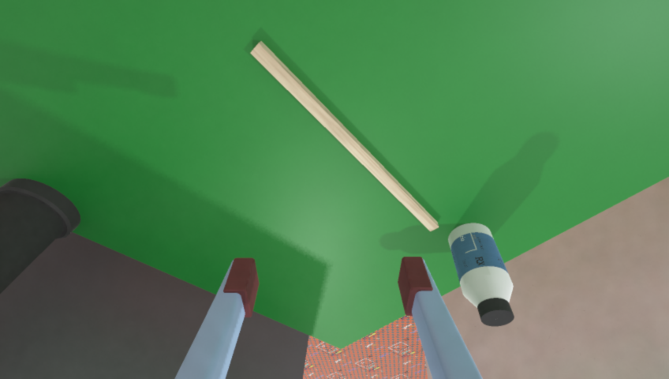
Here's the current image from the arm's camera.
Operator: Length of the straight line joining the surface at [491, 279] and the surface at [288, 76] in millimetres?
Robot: 275 mm
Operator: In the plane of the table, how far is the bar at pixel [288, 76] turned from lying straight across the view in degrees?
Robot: 47 deg
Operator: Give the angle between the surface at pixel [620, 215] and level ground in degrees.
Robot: 90 deg
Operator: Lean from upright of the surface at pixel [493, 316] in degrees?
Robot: 90 deg
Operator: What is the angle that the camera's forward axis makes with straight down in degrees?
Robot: 39 deg
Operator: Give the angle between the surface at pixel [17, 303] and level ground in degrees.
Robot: 90 deg
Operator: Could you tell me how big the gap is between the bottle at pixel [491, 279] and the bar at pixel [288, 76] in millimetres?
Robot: 24 mm
